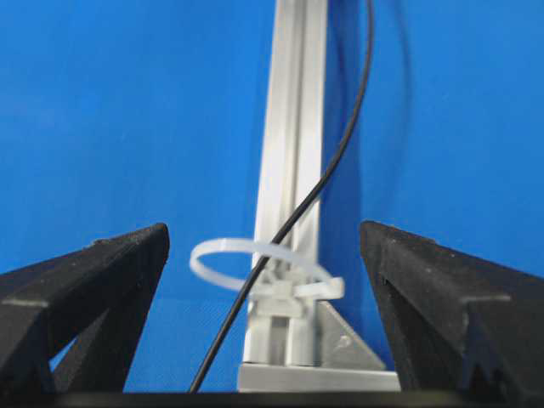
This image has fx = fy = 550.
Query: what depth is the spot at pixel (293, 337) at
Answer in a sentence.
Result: The camera is 225 millimetres from the spot at pixel (293, 337).
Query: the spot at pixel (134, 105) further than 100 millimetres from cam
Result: yes
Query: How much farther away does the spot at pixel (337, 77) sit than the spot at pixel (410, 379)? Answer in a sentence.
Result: The gap is 210 millimetres.
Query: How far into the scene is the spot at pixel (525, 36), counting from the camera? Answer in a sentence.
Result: That's 336 millimetres.
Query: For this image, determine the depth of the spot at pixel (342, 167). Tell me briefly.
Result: Estimated at 298 millimetres.
